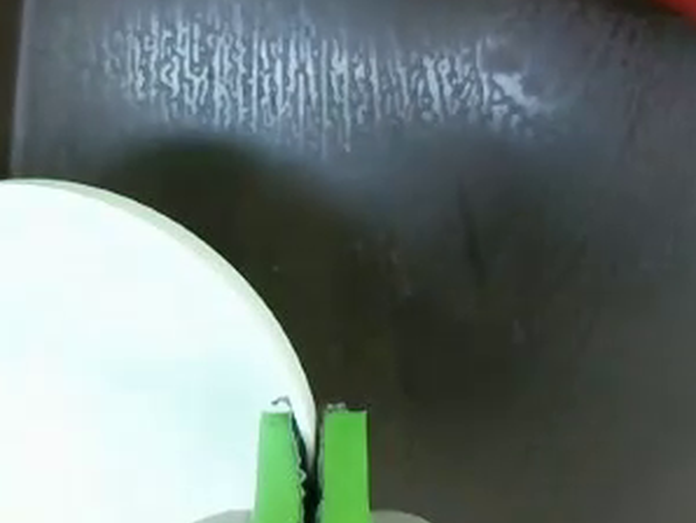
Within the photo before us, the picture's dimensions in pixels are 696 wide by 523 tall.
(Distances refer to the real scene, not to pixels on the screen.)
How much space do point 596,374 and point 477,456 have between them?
0.132 ft

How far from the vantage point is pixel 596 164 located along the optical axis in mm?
211

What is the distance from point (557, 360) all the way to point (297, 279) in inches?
2.90

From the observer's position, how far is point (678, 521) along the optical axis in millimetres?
237

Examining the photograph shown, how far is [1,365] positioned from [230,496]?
2.08 inches

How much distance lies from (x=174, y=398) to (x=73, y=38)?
10.4 centimetres

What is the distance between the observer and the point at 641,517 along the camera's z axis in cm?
23.7

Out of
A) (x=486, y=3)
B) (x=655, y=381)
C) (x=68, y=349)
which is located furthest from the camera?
(x=655, y=381)

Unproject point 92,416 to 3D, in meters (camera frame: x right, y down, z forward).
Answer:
(-0.051, 0.031, 0.162)

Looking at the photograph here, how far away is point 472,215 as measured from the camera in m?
0.216

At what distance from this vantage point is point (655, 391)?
22.7 centimetres

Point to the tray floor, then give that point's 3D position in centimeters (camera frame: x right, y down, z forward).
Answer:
(477,115), at (3.3, -3.6, 20.9)

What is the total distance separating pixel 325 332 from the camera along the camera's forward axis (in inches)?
8.89

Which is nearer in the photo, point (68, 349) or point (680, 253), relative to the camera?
point (68, 349)

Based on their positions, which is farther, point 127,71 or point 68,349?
point 127,71

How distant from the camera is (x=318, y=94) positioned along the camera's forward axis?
0.210 meters

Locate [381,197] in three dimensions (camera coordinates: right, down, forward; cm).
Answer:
(0.9, -1.6, 21.5)

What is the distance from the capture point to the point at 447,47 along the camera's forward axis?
0.205m
